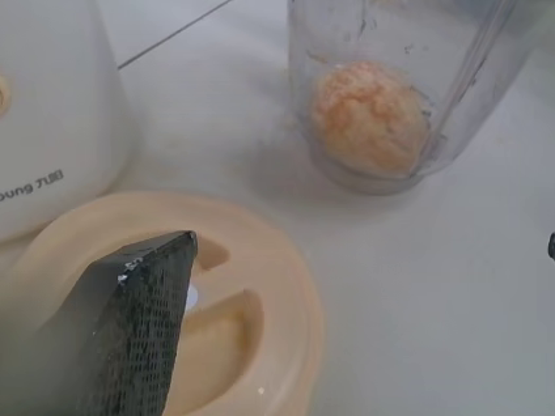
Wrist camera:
Distance from camera: which is greater, the spot at pixel (415, 136) or the spot at pixel (140, 275)?
(A) the spot at pixel (415, 136)
(B) the spot at pixel (140, 275)
Answer: A
Tell me how far into the scene the spot at pixel (287, 279) sits, measured from the camera.
(A) 13.0cm
(B) 22.4cm
Answer: B
How far off is the spot at pixel (245, 318) from whoever took this picture?
(A) 21.2cm
(B) 40.1cm
(C) 11.2cm
Answer: A
